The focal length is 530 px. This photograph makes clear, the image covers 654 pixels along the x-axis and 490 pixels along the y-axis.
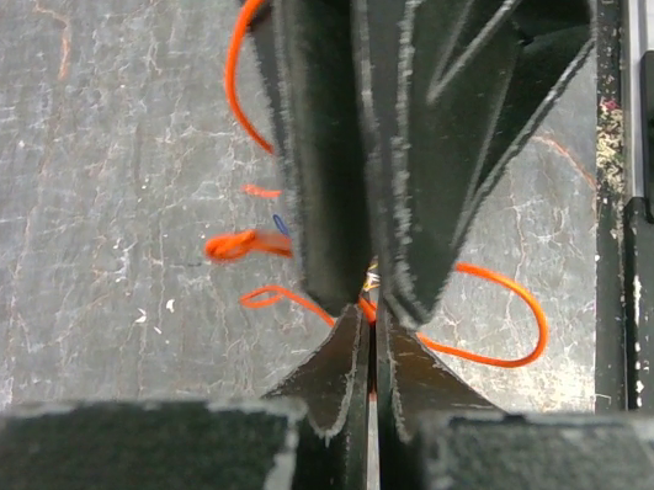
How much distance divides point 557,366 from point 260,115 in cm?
35.4

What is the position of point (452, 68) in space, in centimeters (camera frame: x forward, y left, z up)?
(9.1, -2.2, 3.1)

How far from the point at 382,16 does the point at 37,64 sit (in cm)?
59.3

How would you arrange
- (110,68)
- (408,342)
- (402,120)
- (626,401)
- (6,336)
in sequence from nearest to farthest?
(402,120) → (408,342) → (626,401) → (6,336) → (110,68)

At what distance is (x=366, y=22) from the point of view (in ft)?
0.27

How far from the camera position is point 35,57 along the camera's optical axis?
22.55 inches

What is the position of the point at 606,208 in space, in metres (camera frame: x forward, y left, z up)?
(0.463, -0.258, 0.034)

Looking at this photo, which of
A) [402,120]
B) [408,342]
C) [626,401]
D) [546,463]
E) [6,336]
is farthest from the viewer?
[6,336]

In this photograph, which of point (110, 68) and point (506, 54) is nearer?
point (506, 54)

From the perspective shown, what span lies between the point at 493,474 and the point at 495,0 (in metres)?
0.09

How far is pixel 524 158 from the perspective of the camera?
1.594 feet

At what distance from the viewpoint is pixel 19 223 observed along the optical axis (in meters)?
0.50

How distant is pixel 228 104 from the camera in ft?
1.74

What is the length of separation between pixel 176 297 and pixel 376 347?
37.6 centimetres

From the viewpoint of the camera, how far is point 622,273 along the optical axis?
1.449 ft

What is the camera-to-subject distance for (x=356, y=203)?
0.10 m

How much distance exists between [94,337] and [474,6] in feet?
1.41

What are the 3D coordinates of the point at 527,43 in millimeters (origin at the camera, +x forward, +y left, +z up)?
(112, -44, 45)

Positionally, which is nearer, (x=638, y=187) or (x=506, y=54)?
(x=506, y=54)

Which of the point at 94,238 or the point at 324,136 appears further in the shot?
the point at 94,238

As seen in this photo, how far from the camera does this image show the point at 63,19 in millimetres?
592

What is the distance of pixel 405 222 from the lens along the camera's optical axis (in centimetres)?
8.1

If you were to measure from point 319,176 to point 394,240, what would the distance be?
21mm
